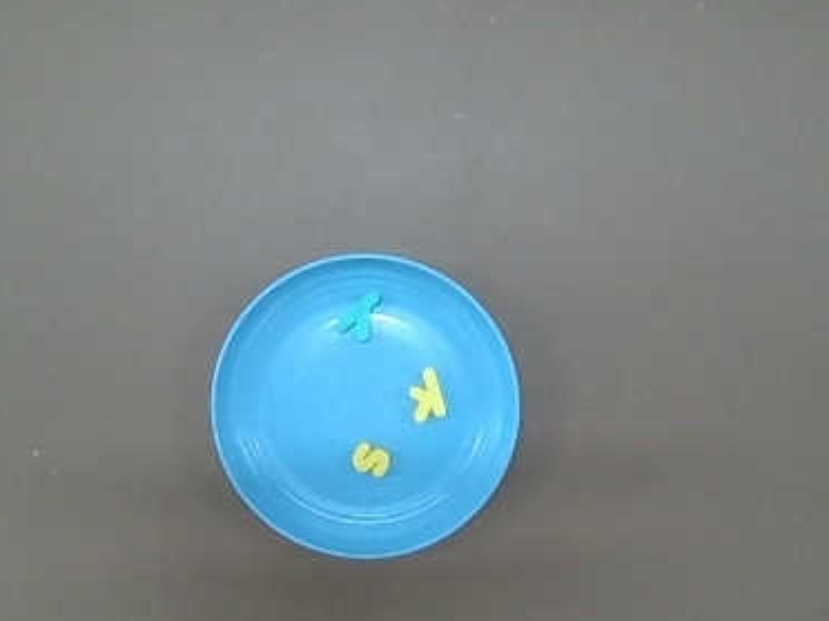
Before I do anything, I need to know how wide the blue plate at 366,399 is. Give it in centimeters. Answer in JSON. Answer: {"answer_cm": 19.6}
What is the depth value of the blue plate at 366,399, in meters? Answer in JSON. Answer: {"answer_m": 0.572}
